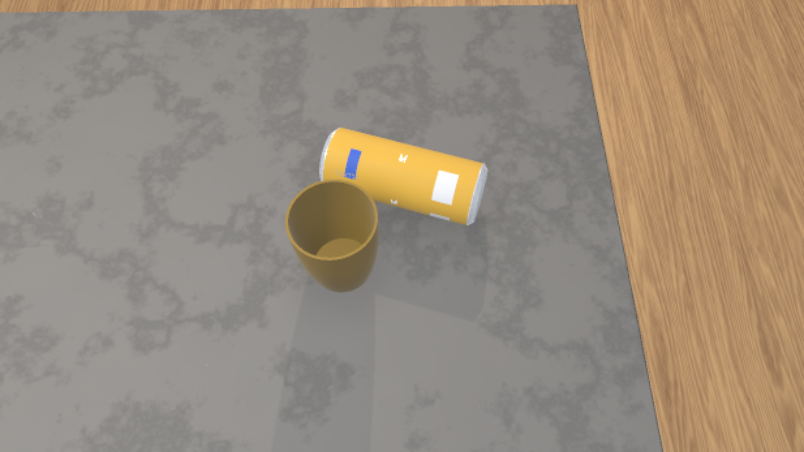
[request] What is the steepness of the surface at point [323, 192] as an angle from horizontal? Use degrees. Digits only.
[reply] 89
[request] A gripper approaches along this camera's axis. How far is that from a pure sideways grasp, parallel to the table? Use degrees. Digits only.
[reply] 61
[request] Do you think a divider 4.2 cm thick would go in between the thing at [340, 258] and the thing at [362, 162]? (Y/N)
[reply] N
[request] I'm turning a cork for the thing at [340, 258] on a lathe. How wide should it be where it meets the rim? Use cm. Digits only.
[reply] 6.3
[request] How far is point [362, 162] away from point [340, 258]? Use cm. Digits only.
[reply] 10.4
